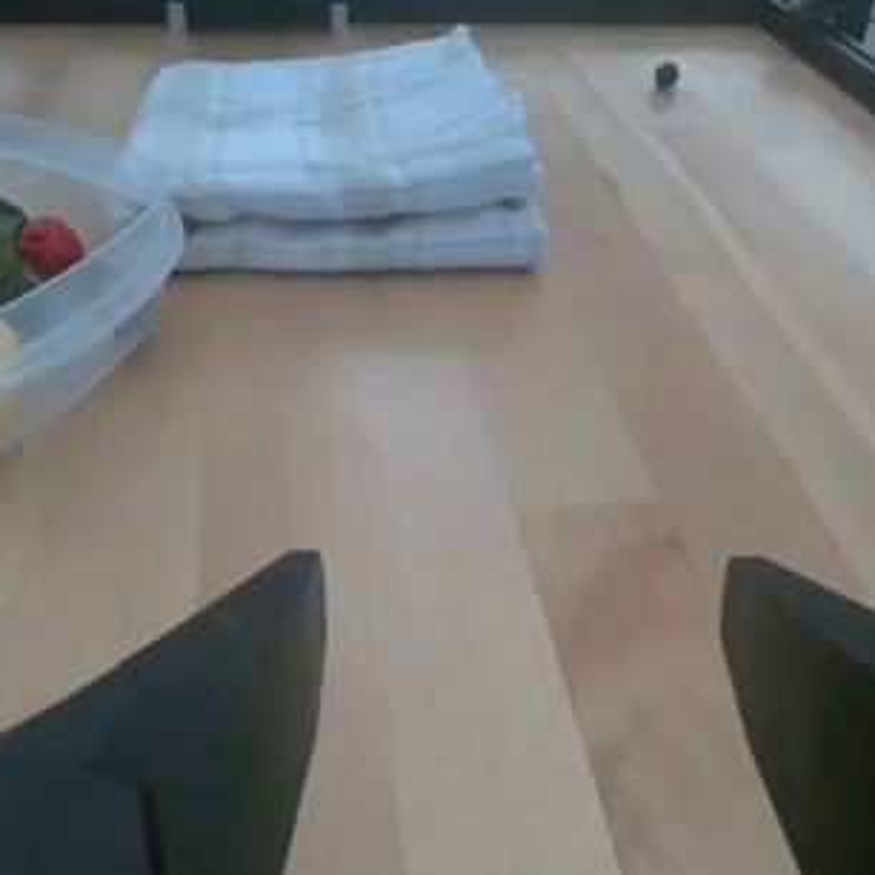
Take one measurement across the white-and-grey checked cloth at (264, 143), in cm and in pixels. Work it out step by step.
True size ≈ 15.7 cm
Endpoints: (123, 161), (520, 112)
Apparent size = √((520 - 123)² + (161 - 112)²) = 400 px
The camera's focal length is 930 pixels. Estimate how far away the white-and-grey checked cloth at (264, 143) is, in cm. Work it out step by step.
Depth = focal length × true size / apparent size = 930 × 15.7 / 400 = 36.5 cm
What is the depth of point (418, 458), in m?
0.295
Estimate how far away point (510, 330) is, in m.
0.352
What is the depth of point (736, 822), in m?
0.207
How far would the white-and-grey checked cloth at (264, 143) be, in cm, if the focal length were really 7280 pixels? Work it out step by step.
Depth = focal length × true size / apparent size = 7280 × 15.7 / 400 = 285.7 cm
